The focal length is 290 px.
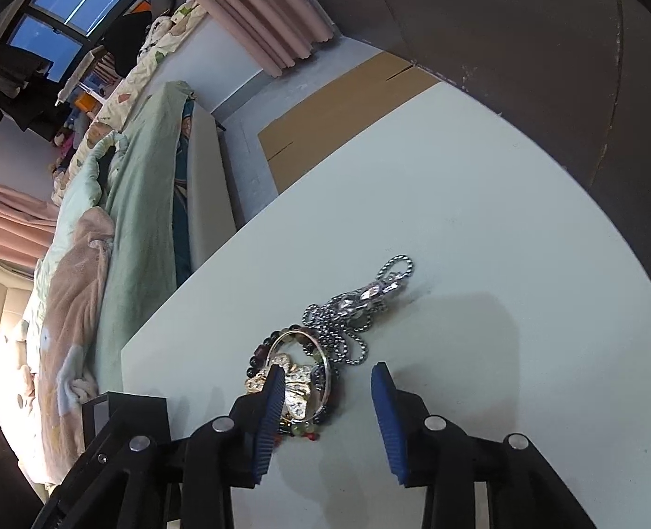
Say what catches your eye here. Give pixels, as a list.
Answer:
- silver chain (354,313)
- silver ring bangle (324,350)

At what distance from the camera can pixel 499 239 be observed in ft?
0.41

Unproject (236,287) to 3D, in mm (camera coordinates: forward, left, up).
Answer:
(207, 66, -16)

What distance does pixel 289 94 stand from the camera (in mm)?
1202

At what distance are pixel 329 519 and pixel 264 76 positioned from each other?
1749mm

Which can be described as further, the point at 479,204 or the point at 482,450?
the point at 479,204

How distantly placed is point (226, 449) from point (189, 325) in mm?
181

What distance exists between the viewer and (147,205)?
1.708 ft

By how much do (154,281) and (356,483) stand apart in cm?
44.5

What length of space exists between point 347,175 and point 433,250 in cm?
8.2

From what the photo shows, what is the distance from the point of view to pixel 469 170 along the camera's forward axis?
0.471 feet

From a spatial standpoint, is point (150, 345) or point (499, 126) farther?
point (150, 345)

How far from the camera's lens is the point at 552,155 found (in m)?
0.50

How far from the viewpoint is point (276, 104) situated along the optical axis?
48.36 inches

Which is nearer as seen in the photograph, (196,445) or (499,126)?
(196,445)

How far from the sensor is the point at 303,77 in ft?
3.99

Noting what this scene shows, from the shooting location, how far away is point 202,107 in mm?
1359

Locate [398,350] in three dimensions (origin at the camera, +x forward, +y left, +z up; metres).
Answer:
(0.133, -0.036, -0.041)
